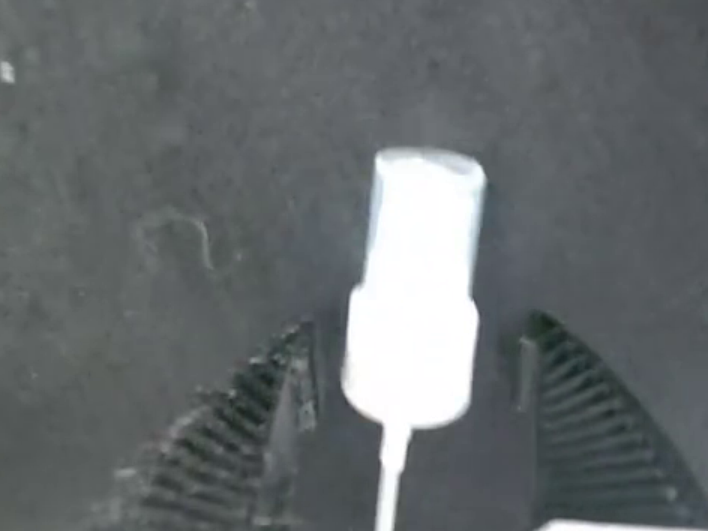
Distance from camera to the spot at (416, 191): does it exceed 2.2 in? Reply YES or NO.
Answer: YES
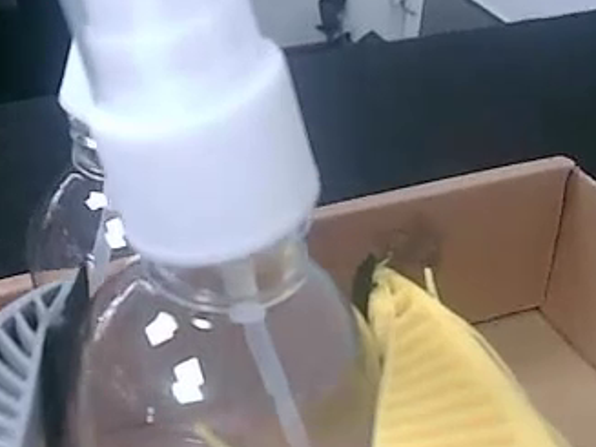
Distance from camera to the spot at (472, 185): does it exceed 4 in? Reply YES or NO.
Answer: YES
